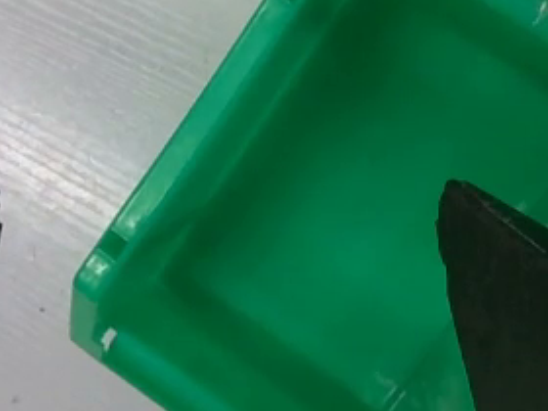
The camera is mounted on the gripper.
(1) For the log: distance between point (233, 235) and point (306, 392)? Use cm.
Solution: About 6.3 cm.
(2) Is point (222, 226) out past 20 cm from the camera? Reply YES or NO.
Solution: YES.
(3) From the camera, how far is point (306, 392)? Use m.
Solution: About 0.296 m.
